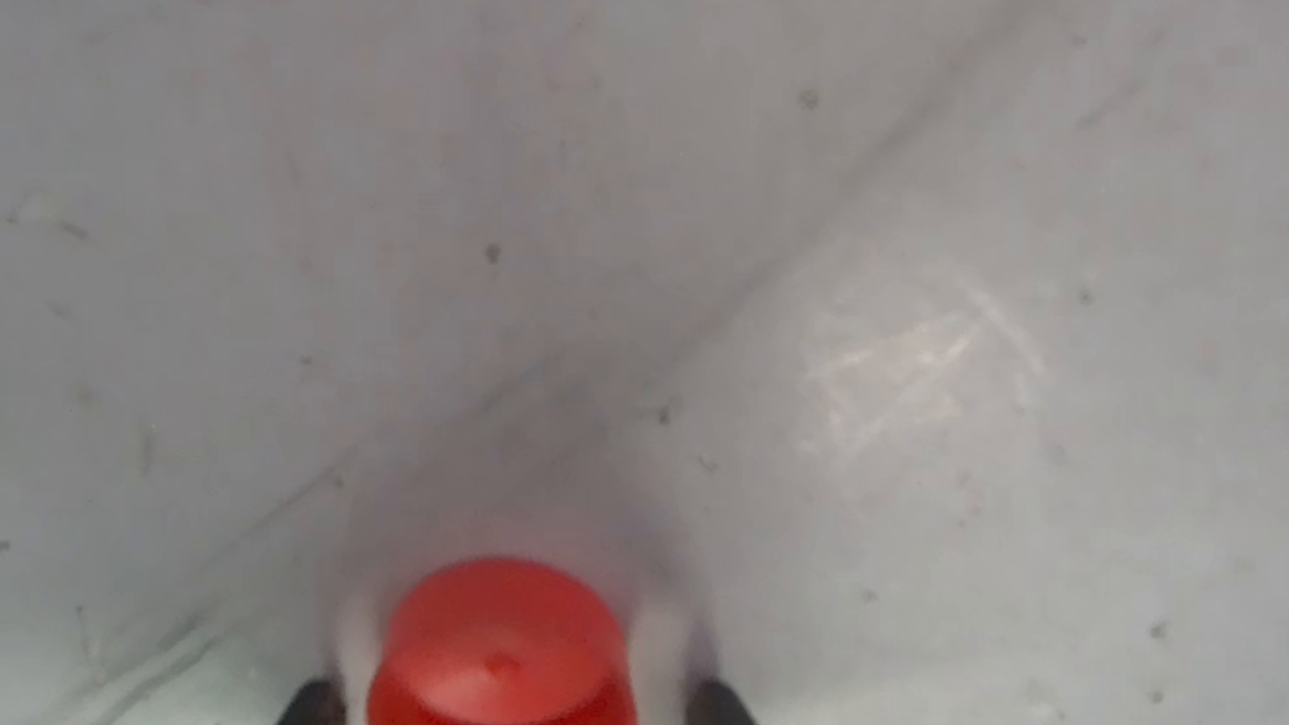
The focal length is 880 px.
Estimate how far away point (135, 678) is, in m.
0.097
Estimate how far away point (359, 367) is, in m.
0.081
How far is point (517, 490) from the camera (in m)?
0.085
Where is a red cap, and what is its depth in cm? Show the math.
Position in the image: (505, 723)
Edges: (370, 689), (628, 689)
Span in the image = 628 − 370 = 258 px
Physical span ≈ 2.7 cm
Distance = focal length × physical span ÷ span in the image = 880 × 2.7 ÷ 258 = 9.2 cm
